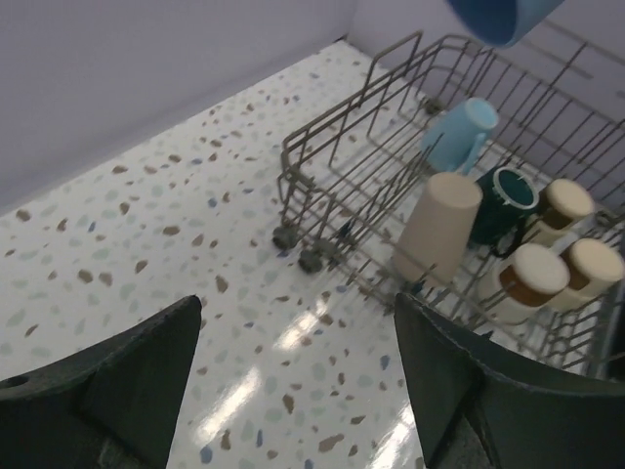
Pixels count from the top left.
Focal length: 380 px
In this shot, the vertical image direction of the pale-blue cup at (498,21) with respect to the beige tumbler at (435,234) is up.
toward the beige tumbler, the camera-relative depth direction for the pale-blue cup: farther
The gripper backs away from the pale-blue cup by moving to the left.
For the beige tumbler to be centred across the width of the image, it must move to the left.
